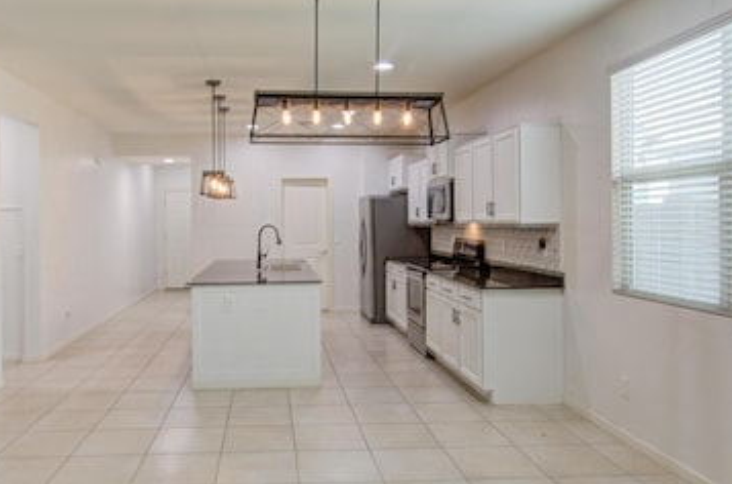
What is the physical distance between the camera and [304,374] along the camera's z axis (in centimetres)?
498

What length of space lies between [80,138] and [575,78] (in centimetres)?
547

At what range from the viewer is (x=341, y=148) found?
8.73 m

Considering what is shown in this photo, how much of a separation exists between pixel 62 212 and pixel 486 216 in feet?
14.5

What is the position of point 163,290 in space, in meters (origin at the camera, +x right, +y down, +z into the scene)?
(-3.90, 0.91, 10.98)

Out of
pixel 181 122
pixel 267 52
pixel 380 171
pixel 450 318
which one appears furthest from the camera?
pixel 380 171

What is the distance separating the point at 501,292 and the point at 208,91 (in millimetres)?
3381

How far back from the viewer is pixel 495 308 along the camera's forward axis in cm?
458

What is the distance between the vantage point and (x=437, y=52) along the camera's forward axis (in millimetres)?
4674

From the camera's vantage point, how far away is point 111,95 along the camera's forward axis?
5721 mm

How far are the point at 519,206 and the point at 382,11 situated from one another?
185 cm

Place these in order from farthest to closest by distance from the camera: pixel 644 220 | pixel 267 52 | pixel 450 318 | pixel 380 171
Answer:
1. pixel 380 171
2. pixel 450 318
3. pixel 267 52
4. pixel 644 220

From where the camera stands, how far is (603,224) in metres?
4.08

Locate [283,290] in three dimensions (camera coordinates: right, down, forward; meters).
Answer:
(-0.71, 0.40, 4.94)

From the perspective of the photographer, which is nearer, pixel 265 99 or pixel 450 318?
pixel 265 99

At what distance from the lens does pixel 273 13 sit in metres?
3.54

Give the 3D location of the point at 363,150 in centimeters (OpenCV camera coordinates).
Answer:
(-6, -140, 891)

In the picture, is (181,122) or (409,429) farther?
(181,122)

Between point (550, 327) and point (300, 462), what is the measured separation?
2.21 meters

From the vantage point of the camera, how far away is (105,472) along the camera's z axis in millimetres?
3208

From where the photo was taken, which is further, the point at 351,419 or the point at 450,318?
the point at 450,318

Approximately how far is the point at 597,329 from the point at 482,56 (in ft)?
7.51

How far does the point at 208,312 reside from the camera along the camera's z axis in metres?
4.85
